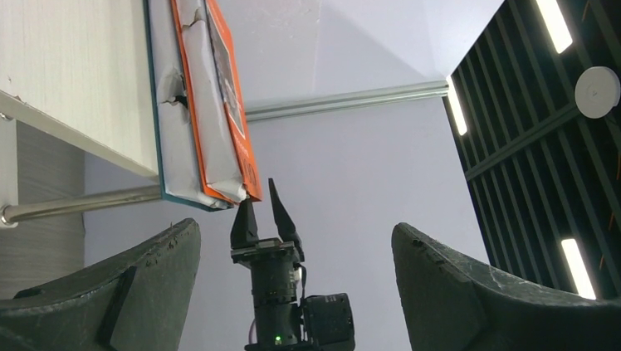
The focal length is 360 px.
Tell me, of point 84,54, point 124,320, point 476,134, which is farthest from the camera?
point 476,134

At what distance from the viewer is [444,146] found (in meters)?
0.900

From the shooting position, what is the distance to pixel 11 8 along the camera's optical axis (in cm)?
17.3

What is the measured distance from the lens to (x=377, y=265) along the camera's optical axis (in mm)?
820

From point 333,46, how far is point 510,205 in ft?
6.672

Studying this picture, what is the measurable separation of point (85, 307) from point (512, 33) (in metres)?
2.468

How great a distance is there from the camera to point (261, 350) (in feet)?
1.366

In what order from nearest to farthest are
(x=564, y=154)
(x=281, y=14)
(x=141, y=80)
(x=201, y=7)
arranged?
(x=141, y=80), (x=201, y=7), (x=281, y=14), (x=564, y=154)

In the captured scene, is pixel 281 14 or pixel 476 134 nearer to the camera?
pixel 281 14

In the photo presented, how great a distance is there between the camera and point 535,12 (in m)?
1.876

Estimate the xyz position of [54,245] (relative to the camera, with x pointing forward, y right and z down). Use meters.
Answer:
(0.683, -0.504, 0.137)

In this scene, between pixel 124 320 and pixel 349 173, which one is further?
pixel 349 173

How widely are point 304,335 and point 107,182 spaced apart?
65.6 cm

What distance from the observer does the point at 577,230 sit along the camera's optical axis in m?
1.822

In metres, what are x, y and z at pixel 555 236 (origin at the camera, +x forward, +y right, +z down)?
(1.970, 1.336, 0.331)

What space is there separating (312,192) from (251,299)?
282mm

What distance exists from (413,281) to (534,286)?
0.045m

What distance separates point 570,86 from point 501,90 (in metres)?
0.514

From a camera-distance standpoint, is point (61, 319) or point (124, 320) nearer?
point (61, 319)

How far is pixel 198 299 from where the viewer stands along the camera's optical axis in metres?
0.792

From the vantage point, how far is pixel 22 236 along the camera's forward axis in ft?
1.986

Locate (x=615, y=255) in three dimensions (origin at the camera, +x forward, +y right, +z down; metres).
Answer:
(1.646, 1.383, 0.366)

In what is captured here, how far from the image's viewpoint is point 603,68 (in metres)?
1.487
